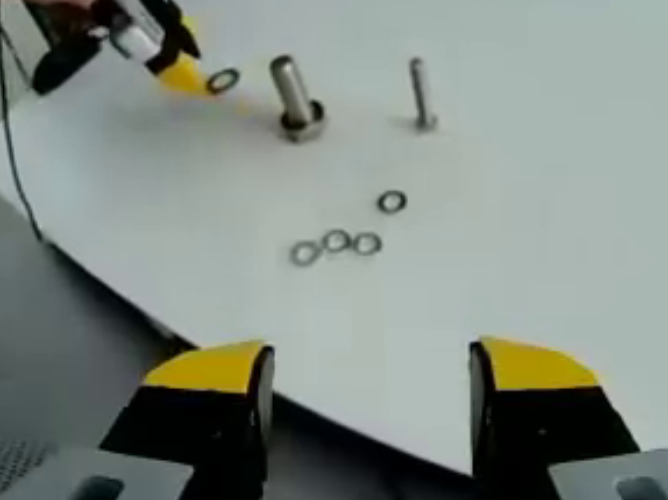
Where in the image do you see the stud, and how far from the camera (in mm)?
(296,96), 340 mm

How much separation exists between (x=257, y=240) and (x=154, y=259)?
0.082m

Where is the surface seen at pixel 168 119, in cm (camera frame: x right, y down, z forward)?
(-15.7, -11.7, 43.6)

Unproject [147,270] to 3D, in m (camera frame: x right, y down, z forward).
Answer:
(-0.134, 0.020, 0.343)

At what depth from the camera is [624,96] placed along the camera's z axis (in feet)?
1.011

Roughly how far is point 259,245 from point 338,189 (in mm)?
66

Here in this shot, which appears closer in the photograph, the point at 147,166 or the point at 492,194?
the point at 492,194

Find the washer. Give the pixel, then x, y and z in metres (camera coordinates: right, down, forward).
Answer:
(224, 77), at (-0.107, -0.163, 0.449)

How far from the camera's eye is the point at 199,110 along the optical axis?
1.411ft

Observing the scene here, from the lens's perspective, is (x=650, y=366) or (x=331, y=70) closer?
(x=650, y=366)

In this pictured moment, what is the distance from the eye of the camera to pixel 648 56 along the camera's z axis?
0.321 m

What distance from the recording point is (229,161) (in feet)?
1.250

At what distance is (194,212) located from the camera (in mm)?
361

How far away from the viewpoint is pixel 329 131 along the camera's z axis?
1.214ft

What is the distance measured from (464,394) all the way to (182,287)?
7.61 inches

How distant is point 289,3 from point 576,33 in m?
0.311

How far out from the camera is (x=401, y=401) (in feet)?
0.825

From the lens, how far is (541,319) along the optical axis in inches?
9.90

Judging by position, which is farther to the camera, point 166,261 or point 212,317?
point 166,261
